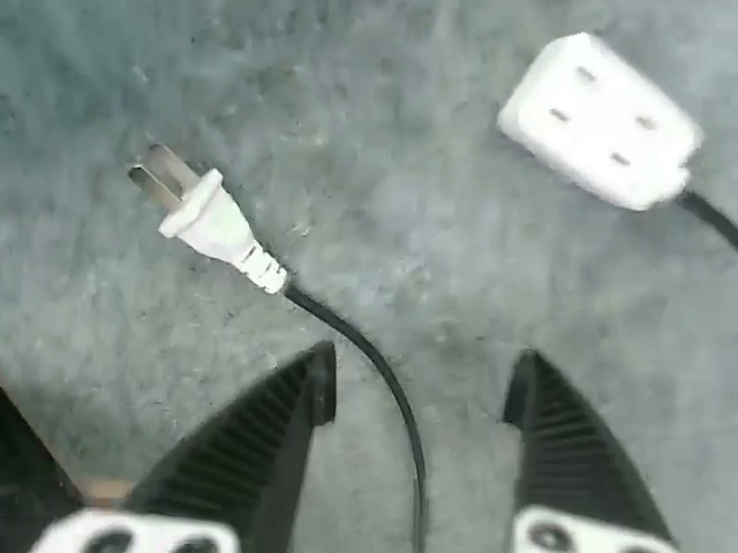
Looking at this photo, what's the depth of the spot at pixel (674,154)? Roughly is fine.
15 cm.
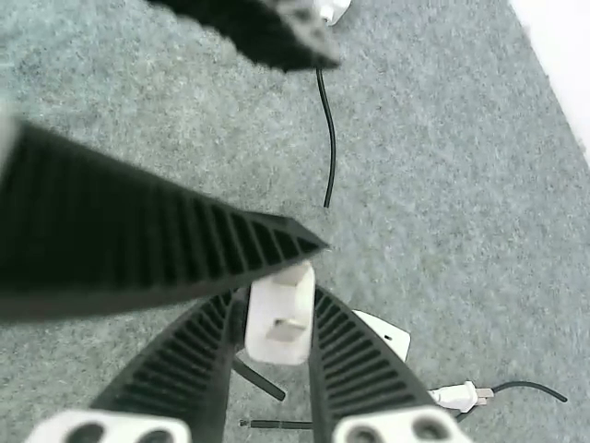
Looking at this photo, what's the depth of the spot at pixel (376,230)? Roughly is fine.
30 cm.
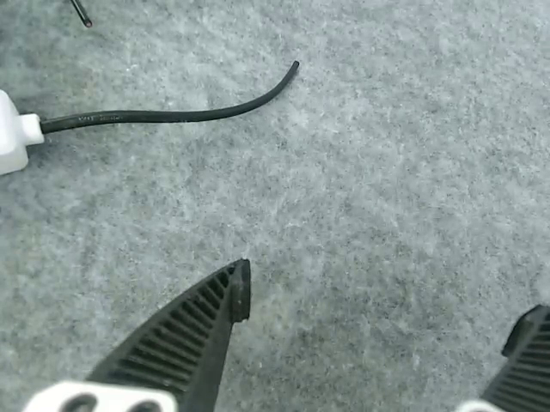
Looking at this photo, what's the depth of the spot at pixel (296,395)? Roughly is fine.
15 cm.
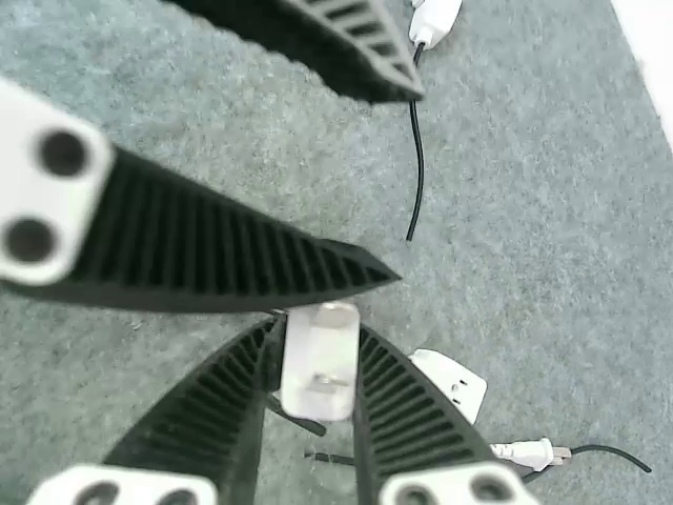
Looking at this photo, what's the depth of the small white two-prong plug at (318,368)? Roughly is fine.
10 cm.
